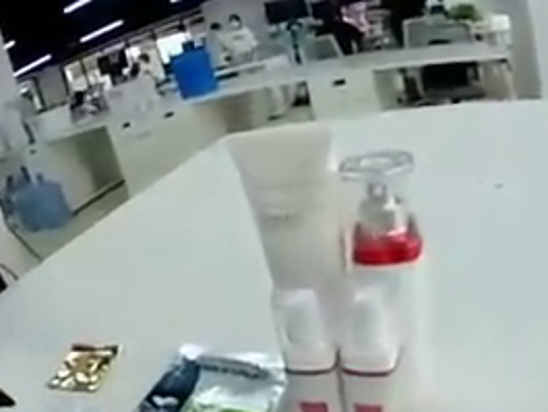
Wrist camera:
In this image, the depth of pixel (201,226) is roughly 64.4 cm.
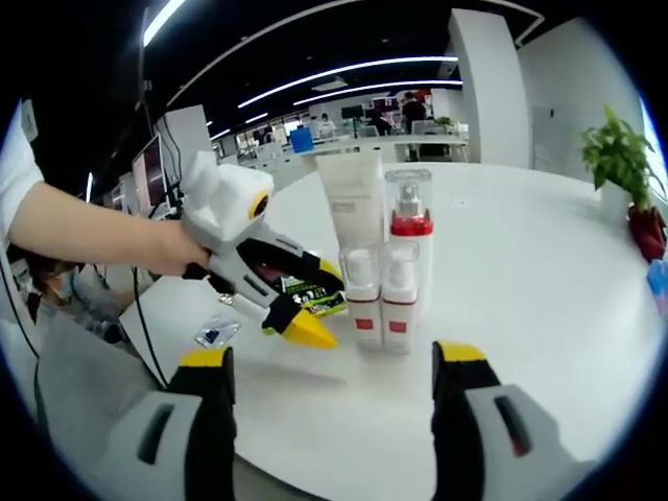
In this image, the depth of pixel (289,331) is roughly 17.1 cm.
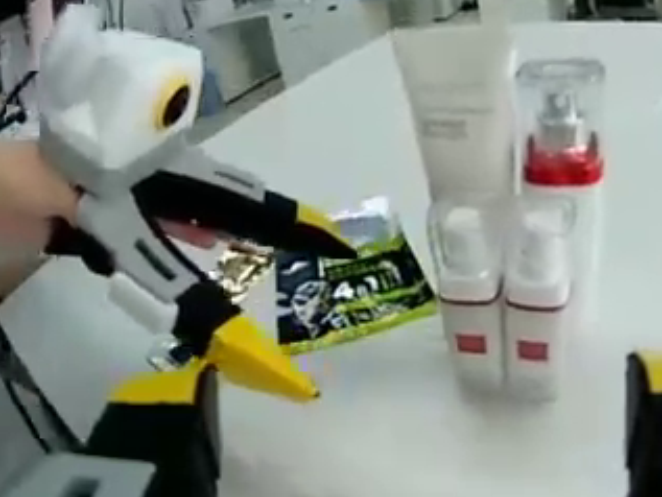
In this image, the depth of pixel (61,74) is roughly 14.9 cm.
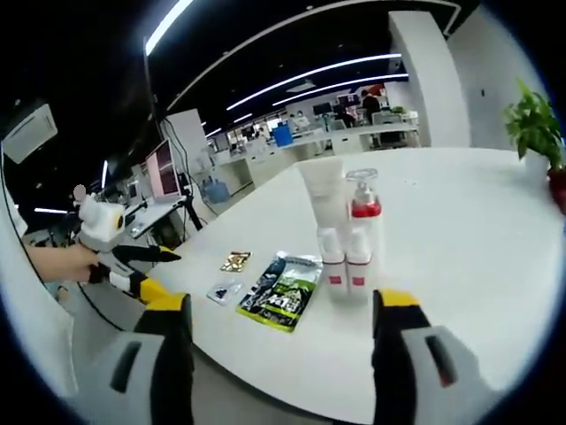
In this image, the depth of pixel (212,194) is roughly 364.4 cm.
